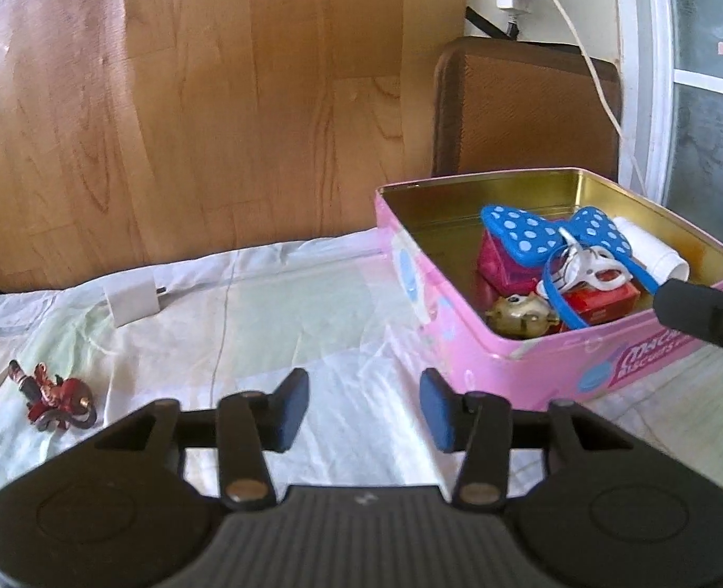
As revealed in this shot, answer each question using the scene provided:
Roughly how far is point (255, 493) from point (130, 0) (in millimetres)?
496

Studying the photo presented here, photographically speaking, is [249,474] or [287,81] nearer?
[249,474]

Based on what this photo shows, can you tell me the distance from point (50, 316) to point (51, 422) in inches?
7.56

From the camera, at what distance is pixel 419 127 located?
18.60 inches

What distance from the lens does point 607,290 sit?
0.288 metres

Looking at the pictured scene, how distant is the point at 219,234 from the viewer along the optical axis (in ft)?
1.568

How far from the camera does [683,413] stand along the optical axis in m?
0.196

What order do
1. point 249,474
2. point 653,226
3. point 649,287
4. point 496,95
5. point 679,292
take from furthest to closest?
point 496,95
point 653,226
point 649,287
point 679,292
point 249,474

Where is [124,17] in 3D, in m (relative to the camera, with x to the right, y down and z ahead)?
(-0.270, -0.312, 0.300)

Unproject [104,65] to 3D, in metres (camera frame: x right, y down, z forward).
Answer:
(-0.297, -0.261, 0.323)

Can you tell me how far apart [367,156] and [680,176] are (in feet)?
1.684

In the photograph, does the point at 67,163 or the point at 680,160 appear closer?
the point at 67,163

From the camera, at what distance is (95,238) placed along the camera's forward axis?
42.5 cm

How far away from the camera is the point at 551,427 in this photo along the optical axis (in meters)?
0.082

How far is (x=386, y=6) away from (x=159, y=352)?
44.6 cm

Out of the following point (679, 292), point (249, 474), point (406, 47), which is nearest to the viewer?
point (249, 474)

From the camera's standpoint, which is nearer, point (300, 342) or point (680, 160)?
point (300, 342)

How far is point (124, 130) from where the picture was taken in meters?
0.371

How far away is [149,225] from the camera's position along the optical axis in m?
0.441

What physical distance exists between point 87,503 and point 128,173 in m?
0.458

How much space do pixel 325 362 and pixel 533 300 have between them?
165mm

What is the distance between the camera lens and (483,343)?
20.5cm

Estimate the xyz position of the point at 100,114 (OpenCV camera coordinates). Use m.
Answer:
(-0.306, -0.209, 0.351)
